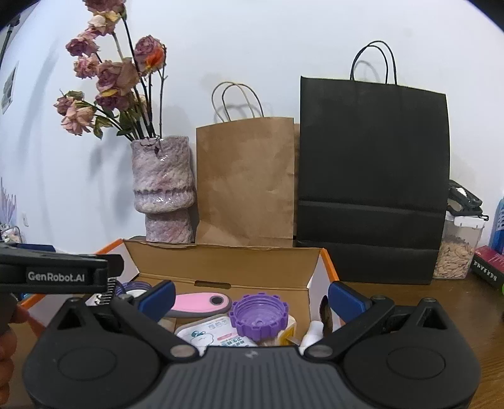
the box at (300, 276) compared to the purple lid at (258, 317), nearer ... The purple lid.
the purple lid at (258, 317) width (real) ... 5 centimeters.
